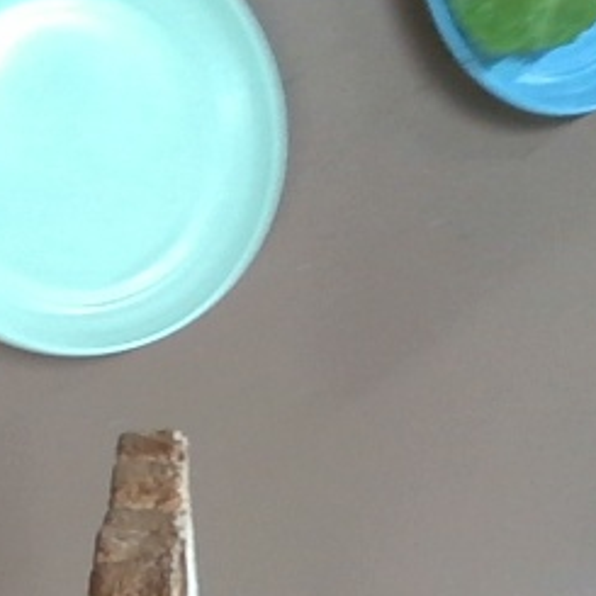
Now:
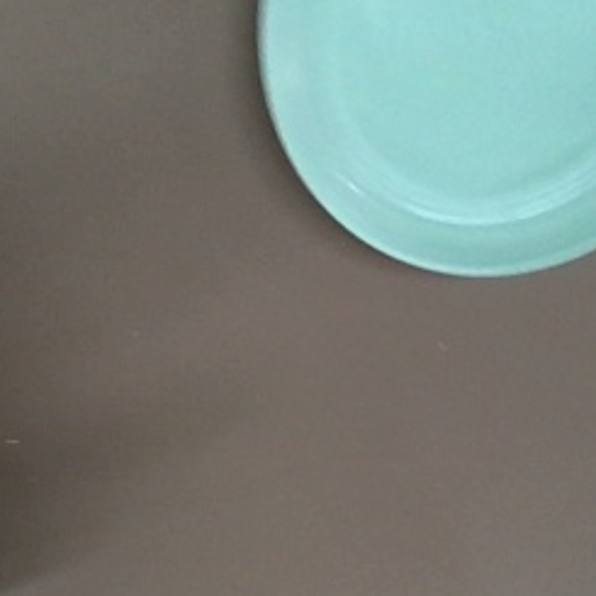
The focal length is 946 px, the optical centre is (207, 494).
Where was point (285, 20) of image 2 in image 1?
out of view
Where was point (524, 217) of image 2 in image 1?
[146, 295]
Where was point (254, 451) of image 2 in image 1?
out of view
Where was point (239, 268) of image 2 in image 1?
out of view
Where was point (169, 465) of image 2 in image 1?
out of view
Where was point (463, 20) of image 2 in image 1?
[45, 148]
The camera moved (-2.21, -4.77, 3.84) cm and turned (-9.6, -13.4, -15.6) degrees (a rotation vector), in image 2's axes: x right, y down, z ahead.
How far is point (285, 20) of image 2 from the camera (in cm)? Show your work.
Same point in image 1: out of view, so can't triangulate
Depth ≈ 37.0 cm
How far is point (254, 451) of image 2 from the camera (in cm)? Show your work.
Same point in image 1: out of view, so can't triangulate
Depth ≈ 49.3 cm
